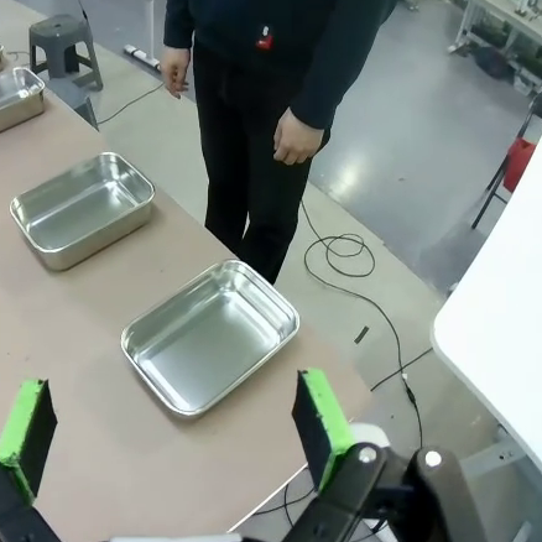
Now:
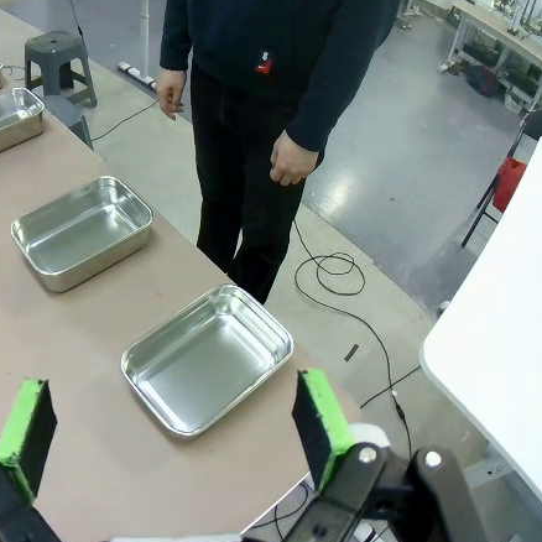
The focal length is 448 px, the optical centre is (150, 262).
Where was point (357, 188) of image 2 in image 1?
[366, 169]
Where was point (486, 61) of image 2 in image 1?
[495, 42]
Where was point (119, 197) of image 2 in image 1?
[121, 173]
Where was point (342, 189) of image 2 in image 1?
[351, 170]
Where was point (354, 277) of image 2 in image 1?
[364, 259]
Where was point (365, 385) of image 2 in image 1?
[376, 367]
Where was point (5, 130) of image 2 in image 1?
[5, 110]
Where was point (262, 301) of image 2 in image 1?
[271, 281]
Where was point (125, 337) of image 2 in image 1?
[126, 314]
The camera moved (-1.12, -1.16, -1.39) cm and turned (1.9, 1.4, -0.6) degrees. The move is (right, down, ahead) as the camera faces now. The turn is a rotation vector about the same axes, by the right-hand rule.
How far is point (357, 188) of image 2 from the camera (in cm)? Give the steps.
In image 1: (366, 169)
Lens distortion: too large to triangulate
Depth by eye ≈ 206.1 cm
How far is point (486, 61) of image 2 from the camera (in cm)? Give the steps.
In image 1: (495, 42)
Lens distortion: too large to triangulate
Depth by eye ≈ 294.5 cm
